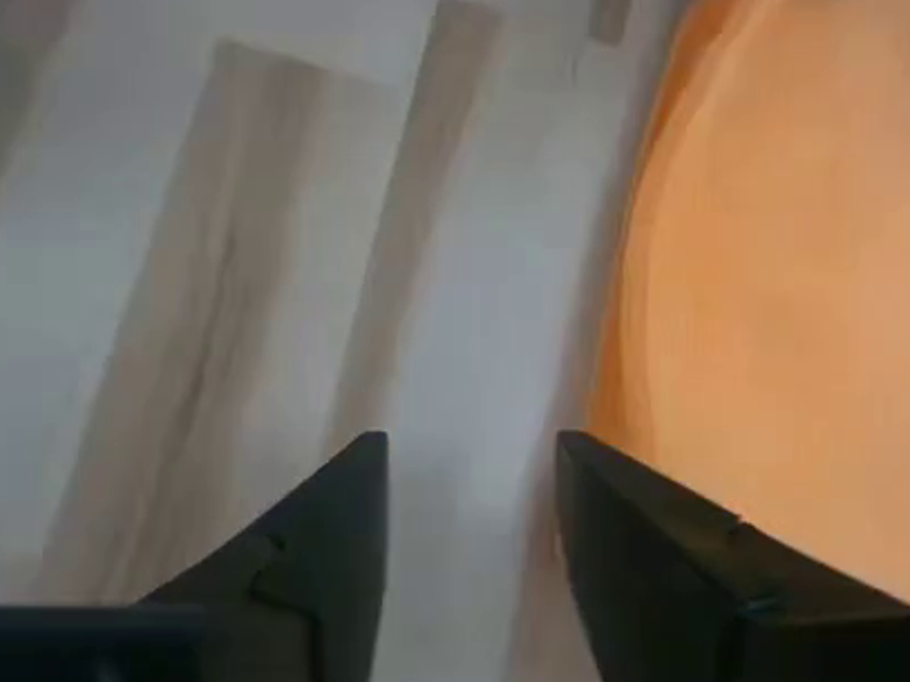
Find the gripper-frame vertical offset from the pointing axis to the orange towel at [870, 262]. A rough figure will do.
up: 14 millimetres
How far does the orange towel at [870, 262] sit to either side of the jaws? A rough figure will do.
right: 93 millimetres
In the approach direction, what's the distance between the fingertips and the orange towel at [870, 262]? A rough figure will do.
58 millimetres
